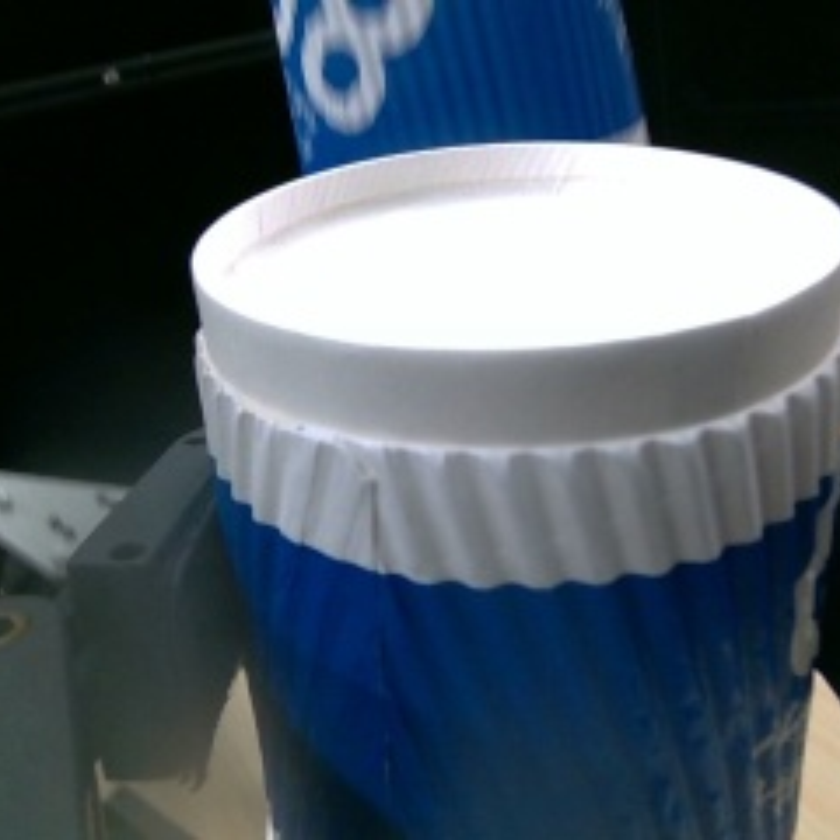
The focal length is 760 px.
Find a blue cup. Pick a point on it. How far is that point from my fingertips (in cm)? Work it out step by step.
Where the fingertips would meet: pixel (503, 463), depth ≈ 11.2 cm
Blue cup: pixel (526, 526), depth ≈ 5.5 cm
Forward = object depth - fingertip depth = 5.5 - 11.2 = -5.7 cm
Right of the fingertips ≈ -0.3 cm
Down from the fingertips ≈ 0.1 cm
Straight-line distance = √(forward² + right² + down²) = √((-5.7)² + (-0.3)² + 0.1²) = 5.7 cm
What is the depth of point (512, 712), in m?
0.060
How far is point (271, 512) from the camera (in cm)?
6.2
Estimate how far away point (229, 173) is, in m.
1.240
